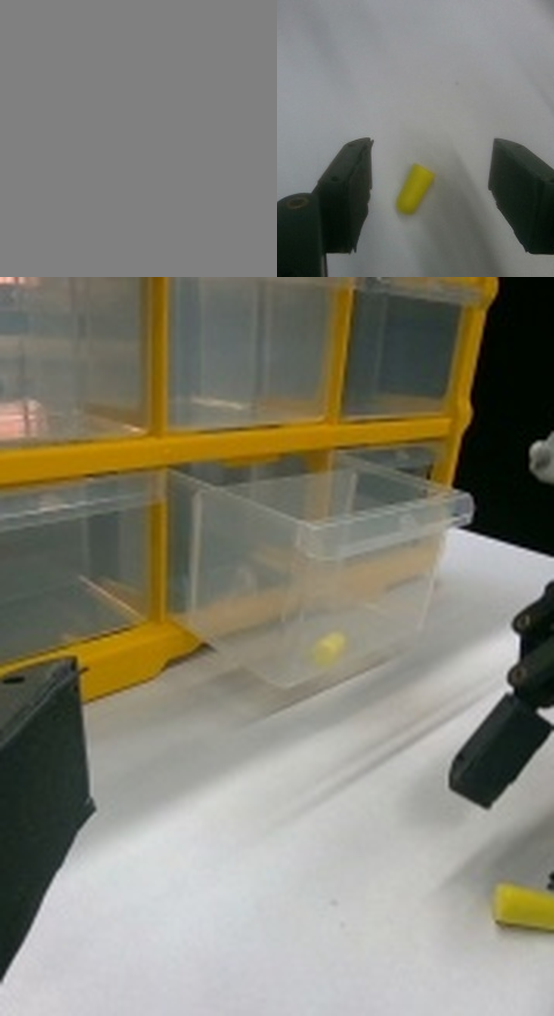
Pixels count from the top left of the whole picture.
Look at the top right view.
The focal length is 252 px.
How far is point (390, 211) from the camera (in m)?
0.130
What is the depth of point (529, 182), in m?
0.073
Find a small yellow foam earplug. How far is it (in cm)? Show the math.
Pixel: (413, 188)
Edge pixels: (402, 213), (425, 167)
Size in pixels = sqrt((425 - 402)**2 + (213 - 167)**2) = 51 px
True size ~ 2.4 cm
Distance = focal length * true size / size in pixels = 252 * 2.4 / 51 = 11.9 cm
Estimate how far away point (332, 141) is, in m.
0.142
